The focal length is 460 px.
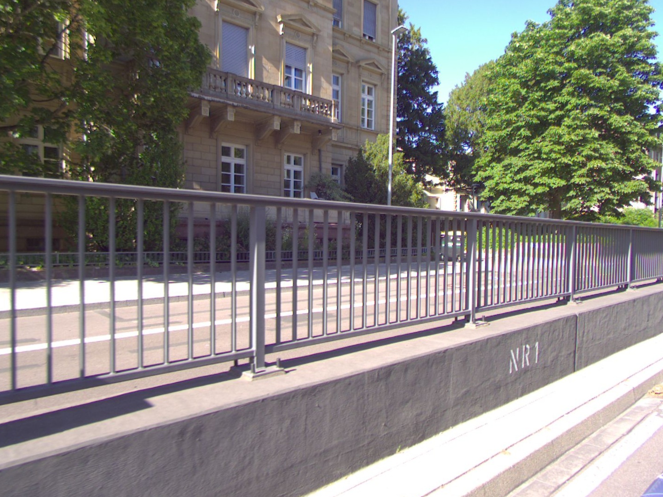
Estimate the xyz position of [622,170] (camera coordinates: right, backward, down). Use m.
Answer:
(15.95, -26.53, -4.15)

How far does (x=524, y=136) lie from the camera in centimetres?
3140

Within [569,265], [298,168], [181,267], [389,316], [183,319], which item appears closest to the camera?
[569,265]

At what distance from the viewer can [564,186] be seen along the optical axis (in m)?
27.0

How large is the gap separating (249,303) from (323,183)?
38.7 feet

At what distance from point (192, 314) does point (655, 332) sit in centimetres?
722

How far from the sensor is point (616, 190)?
79.2 feet

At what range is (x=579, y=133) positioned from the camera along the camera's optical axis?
896 inches

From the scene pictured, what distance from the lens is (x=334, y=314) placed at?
25.3 feet

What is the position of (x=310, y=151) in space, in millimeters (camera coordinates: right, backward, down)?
(-917, -19360, -3893)

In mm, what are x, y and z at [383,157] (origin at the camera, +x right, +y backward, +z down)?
(2314, -21007, -3928)

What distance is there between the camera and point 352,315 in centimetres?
774

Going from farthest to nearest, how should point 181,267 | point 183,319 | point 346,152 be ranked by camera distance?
1. point 346,152
2. point 181,267
3. point 183,319

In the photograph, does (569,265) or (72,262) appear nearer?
(569,265)

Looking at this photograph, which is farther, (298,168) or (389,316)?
(298,168)

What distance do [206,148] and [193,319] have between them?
10503mm

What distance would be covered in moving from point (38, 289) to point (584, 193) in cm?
2467

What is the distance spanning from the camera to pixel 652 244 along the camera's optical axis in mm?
8433

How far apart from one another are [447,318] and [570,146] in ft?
66.0

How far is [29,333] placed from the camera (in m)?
5.80

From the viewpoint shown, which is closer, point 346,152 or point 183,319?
point 183,319

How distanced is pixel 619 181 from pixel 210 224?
20.4 metres

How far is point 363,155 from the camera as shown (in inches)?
838
